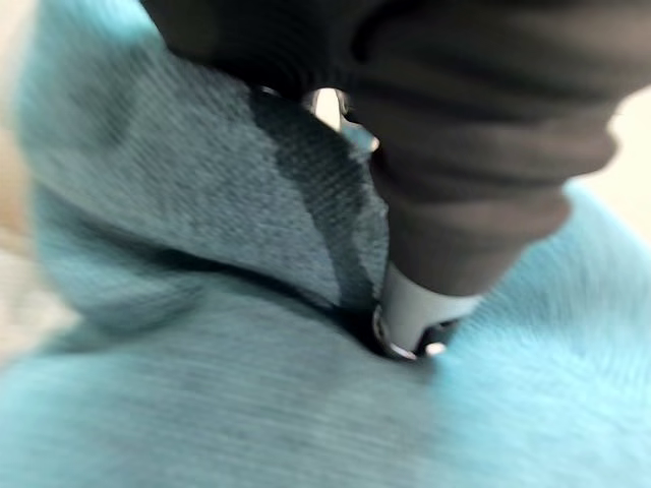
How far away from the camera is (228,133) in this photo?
7.7cm

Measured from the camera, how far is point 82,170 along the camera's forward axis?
0.272 ft

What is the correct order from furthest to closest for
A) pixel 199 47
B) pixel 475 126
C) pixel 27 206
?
pixel 27 206
pixel 199 47
pixel 475 126

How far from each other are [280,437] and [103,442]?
0.037m

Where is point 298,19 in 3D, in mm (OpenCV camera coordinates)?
(-6, -37, 49)

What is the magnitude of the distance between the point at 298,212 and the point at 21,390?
8.5 centimetres

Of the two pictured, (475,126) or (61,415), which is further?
(61,415)

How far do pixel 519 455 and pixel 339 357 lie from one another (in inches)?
1.91

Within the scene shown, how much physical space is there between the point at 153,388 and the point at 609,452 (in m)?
0.118

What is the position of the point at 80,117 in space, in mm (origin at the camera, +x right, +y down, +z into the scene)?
(-65, -34, 78)

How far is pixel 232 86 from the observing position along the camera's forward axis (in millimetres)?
74

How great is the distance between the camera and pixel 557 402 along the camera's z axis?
0.085 m

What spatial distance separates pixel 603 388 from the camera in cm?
8.9

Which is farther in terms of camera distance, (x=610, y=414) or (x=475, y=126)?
(x=610, y=414)

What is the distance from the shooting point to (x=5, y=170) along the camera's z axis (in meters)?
0.092

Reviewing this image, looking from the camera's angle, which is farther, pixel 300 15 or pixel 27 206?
pixel 27 206

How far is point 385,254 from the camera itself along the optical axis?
84mm

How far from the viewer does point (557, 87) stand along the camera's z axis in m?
0.033

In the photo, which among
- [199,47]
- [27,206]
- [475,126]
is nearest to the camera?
[475,126]

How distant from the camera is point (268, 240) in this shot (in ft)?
0.273

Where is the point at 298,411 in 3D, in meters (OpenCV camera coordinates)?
(-0.009, 0.041, 0.079)

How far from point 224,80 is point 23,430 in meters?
0.093

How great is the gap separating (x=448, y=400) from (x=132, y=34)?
0.120 metres
